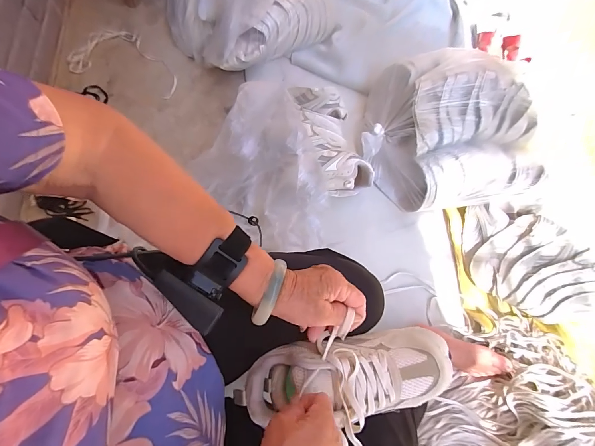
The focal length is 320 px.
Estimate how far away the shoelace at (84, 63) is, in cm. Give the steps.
Edge pixels: (70, 52), (177, 83)
Real size ≈ 34.7 cm
Size in the image = √((177 − 70)² + (83 − 52)²) = 111 px
Distance = focal length × real size ÷ size in the image = 320 × 34.7 ÷ 111 = 100.0 cm
